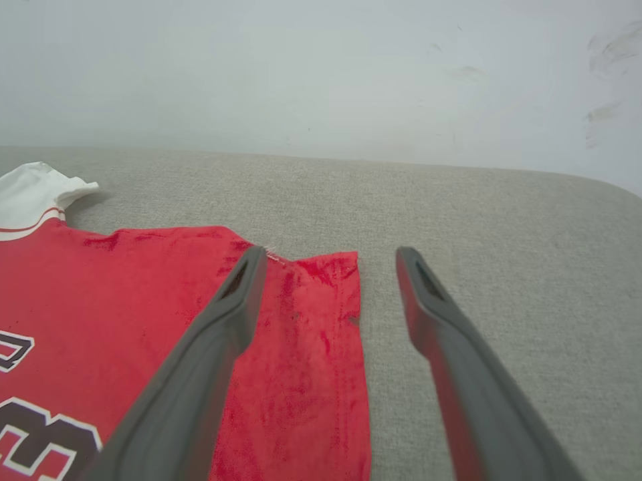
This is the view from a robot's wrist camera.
The distance from the camera to the wall at 616,46 comes out to 0.401m.
The camera sees pixel 433,432 at a depth of 0.171m.
The range from the camera to pixel 251,394 is 0.172m.
The distance from the camera to pixel 489,399 comes out to 0.061m.
The distance between the lens and pixel 238,16 is 0.447m.
